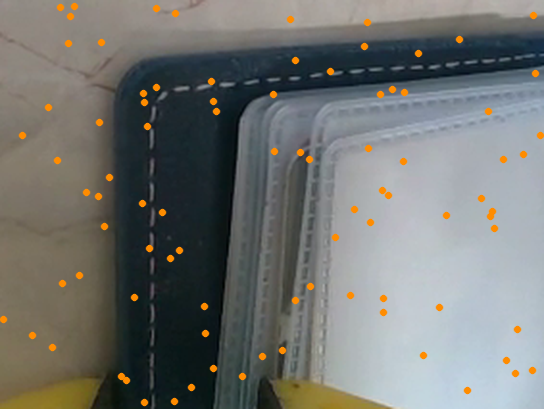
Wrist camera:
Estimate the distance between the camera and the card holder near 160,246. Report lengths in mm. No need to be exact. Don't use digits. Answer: Eighty-three millimetres.
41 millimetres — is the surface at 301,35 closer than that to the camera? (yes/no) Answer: No.
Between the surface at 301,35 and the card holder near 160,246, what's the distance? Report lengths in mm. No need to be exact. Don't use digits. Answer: Thirty millimetres.
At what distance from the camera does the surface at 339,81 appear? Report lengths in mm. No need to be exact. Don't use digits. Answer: Ninety millimetres.
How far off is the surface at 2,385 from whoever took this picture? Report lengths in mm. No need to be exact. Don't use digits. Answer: Eighty-five millimetres.
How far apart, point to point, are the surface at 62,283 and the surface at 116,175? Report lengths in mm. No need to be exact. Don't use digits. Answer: Fourteen millimetres.
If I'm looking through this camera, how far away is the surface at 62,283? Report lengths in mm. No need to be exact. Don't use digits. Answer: Eighty-four millimetres.
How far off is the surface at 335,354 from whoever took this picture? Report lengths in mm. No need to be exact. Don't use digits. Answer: Ninety-seven millimetres.
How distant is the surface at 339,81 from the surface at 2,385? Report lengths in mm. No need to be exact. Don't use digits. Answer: Fifty-two millimetres.
